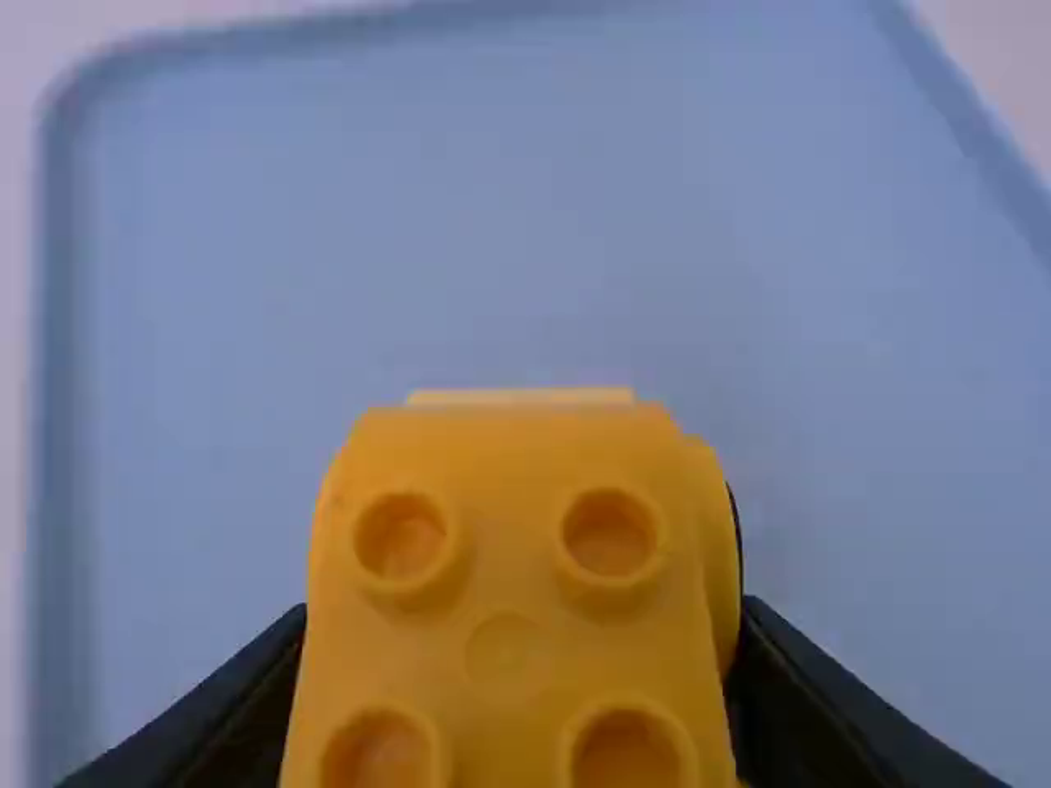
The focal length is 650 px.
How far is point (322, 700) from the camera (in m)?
0.065
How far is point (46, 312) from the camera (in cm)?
16.5
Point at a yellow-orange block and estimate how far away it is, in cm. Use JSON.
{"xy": [511, 575], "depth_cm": 6.5}
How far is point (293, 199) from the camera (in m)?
0.181
